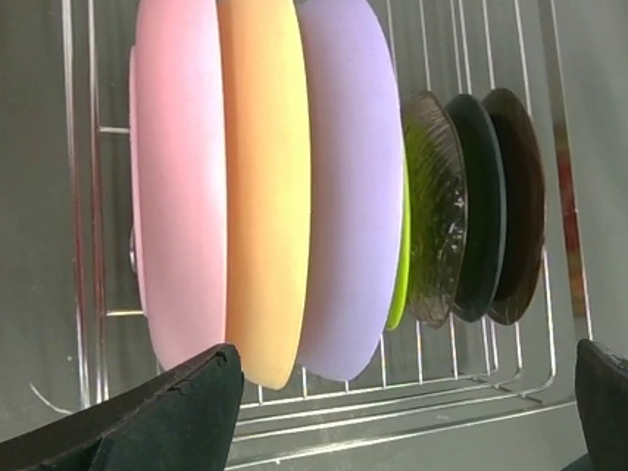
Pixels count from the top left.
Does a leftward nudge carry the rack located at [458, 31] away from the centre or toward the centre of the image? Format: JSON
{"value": "toward the centre"}
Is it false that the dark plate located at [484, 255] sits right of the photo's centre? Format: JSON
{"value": "no"}
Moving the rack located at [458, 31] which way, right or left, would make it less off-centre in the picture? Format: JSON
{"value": "left"}
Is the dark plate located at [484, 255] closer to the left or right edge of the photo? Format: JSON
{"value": "right"}
